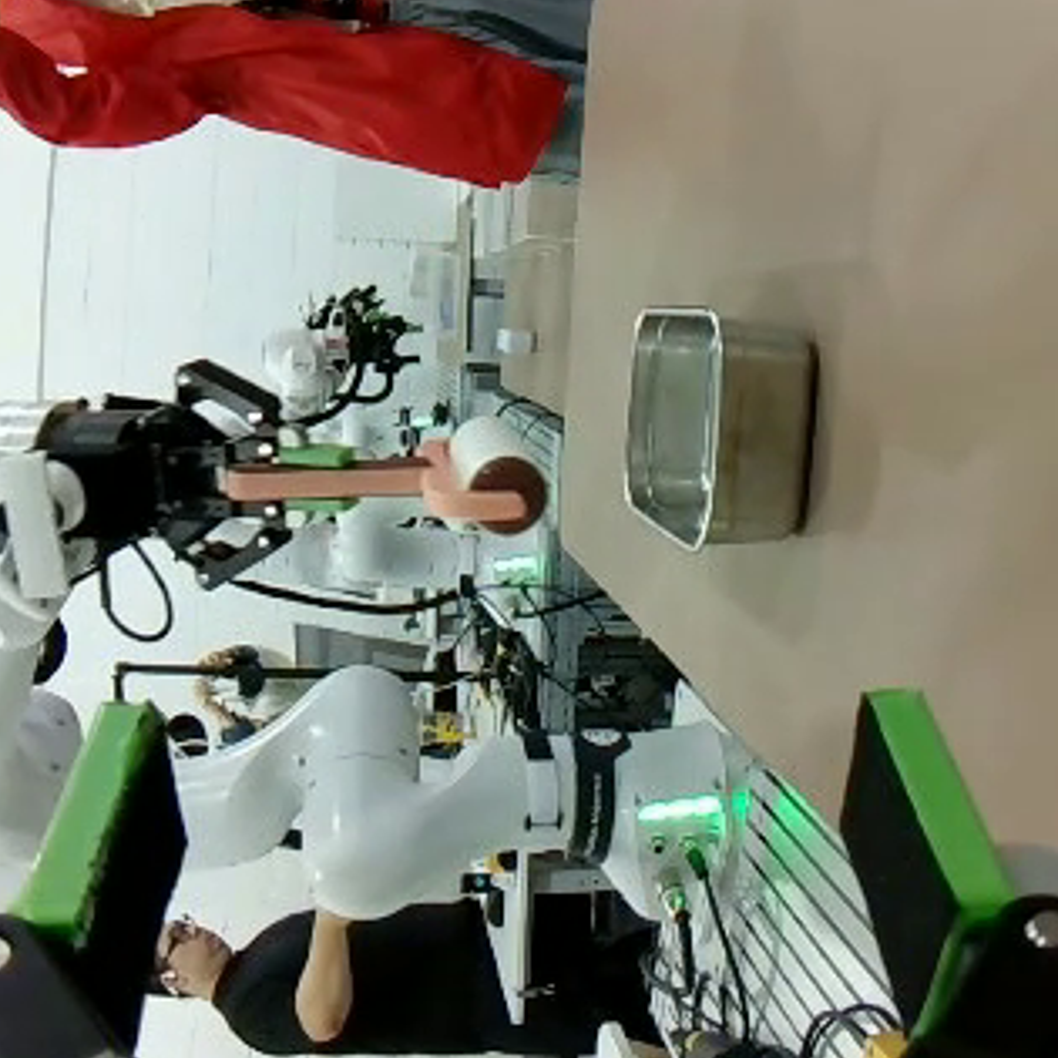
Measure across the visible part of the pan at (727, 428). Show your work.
Physical size ~ 11.6 cm
Edges: (712, 544), (728, 316)
Size in pixels = sqrt((728 - 712)**2 + (544 - 316)**2) = 229 px
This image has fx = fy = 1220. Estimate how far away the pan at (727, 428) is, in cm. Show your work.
Depth = focal length * physical size / size in pixels = 1220 * 11.6 / 229 = 61.8 cm
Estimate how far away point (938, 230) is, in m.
0.492
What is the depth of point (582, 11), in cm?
192.0
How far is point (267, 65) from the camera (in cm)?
173.3
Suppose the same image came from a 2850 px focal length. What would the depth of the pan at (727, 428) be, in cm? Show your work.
Depth = focal length * physical size / size in pixels = 2850 * 11.6 / 229 = 144.4 cm
